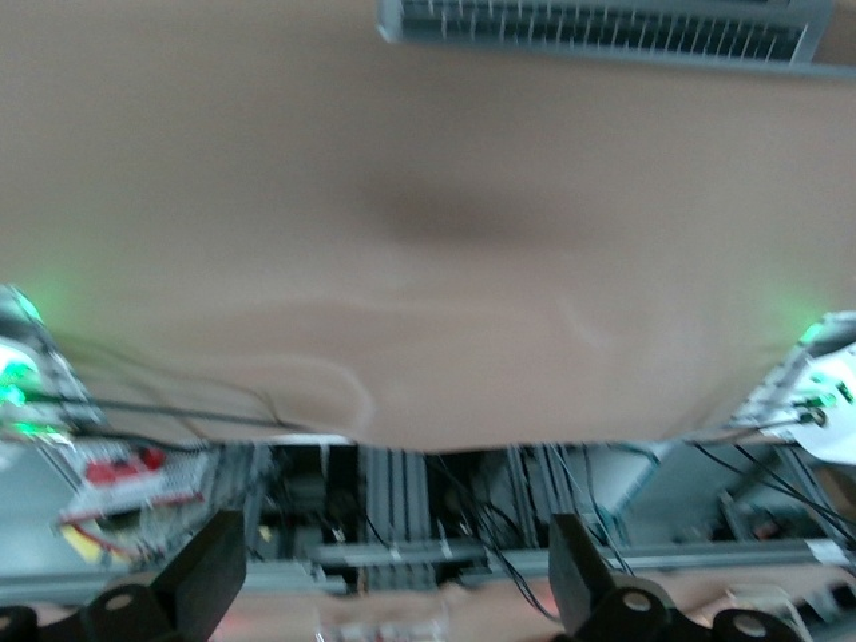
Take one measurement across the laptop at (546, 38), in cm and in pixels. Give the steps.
Physical size ≈ 30.7 cm
Edges: (383, 38), (825, 38)
Size in pixels = 825 − 383 = 442 px
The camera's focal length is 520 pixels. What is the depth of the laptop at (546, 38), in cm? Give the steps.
Distance = focal length × physical size / size in pixels = 520 × 30.7 / 442 = 36.1 cm
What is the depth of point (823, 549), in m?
1.319
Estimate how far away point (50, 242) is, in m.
0.434
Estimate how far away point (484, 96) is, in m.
0.377
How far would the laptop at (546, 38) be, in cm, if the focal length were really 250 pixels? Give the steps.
Distance = focal length × physical size / size in pixels = 250 × 30.7 / 442 = 17.4 cm
